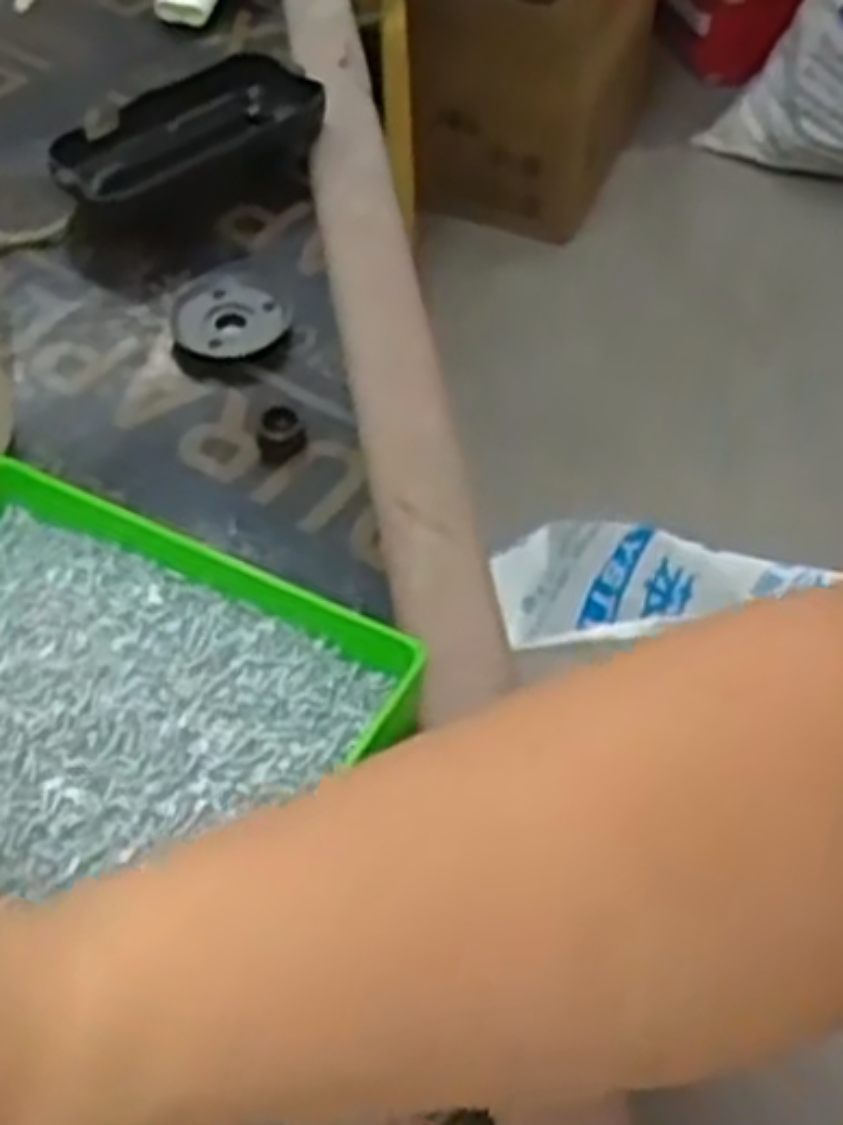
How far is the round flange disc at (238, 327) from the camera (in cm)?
53.1
